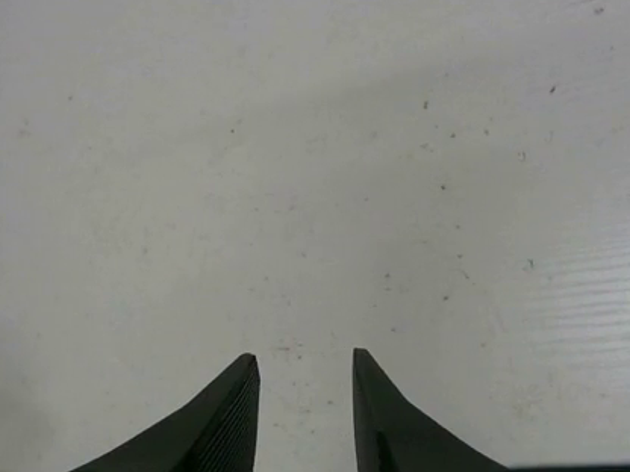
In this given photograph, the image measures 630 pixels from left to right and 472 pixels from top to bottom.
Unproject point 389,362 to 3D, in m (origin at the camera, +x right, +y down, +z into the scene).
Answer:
(0.031, 0.052, 0.240)

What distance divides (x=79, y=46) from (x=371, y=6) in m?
0.203

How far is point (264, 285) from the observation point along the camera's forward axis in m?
0.277

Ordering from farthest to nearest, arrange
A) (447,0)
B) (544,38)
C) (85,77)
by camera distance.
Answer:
(85,77) → (447,0) → (544,38)

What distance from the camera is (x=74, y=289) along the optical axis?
0.334 metres

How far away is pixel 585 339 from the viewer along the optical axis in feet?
0.686

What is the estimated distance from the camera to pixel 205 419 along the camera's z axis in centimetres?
9.9

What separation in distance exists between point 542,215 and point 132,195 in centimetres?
21.5

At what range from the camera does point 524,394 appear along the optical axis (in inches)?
8.39

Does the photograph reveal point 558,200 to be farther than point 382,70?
No

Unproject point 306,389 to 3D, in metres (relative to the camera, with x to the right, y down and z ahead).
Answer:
(-0.004, 0.066, 0.253)

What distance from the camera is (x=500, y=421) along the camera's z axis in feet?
0.703

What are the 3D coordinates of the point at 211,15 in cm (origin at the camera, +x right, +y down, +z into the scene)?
(-5.8, -12.2, 34.3)

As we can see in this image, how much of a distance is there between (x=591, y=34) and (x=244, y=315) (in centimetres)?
18.8

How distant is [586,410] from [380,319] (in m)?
0.085

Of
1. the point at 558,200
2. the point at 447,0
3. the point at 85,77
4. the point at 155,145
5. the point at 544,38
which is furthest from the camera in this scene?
the point at 85,77

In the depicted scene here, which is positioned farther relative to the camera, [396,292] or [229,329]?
[229,329]

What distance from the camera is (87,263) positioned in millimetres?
335

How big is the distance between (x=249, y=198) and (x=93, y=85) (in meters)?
0.150

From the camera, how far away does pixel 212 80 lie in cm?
32.9

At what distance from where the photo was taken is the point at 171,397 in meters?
0.284

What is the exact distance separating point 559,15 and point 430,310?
13.2 cm

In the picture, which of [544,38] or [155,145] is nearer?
[544,38]
